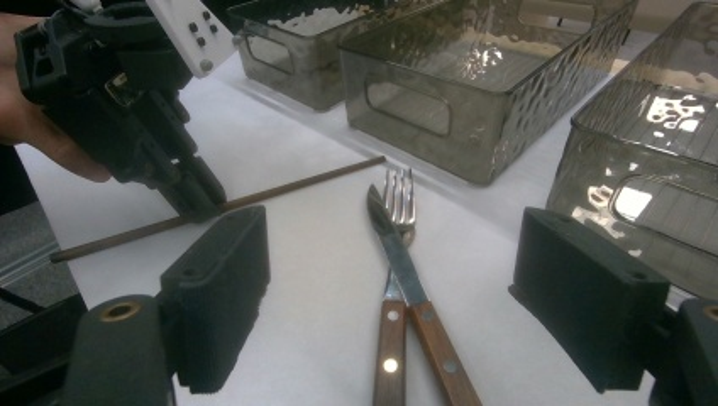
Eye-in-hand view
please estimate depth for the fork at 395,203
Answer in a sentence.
The z-distance from the camera to the fork at 395,203 is 27.1 cm.
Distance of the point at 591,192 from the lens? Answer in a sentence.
Along the camera's viewing axis, the point at 591,192 is 20.6 cm out.
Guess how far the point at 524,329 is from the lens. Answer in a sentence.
Along the camera's viewing axis, the point at 524,329 is 19.4 cm out.
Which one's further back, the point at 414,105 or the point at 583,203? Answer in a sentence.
Of the point at 414,105 and the point at 583,203, the one sitting further away is the point at 414,105.
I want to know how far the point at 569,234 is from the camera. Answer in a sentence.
The estimated depth of the point at 569,234 from the camera is 8.7 cm.
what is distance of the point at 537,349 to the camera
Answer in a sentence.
The point at 537,349 sits 18.5 cm from the camera.
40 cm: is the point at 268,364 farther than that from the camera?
nope
